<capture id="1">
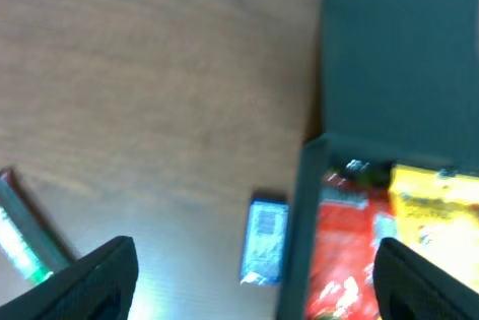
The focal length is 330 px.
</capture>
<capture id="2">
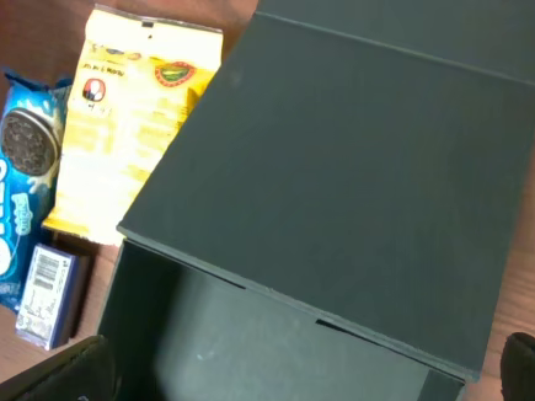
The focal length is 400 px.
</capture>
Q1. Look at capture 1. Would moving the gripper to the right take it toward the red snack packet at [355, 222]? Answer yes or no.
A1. yes

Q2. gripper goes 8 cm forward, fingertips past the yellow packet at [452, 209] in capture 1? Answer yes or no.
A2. no

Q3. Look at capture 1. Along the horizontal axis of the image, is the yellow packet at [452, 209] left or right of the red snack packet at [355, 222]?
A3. right

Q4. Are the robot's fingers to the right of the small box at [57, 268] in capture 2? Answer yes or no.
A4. yes

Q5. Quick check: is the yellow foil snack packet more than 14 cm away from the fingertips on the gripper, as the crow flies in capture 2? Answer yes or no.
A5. yes

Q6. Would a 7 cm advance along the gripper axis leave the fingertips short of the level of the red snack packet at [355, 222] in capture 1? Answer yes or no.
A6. yes

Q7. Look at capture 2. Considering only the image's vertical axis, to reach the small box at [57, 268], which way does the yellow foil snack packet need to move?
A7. down

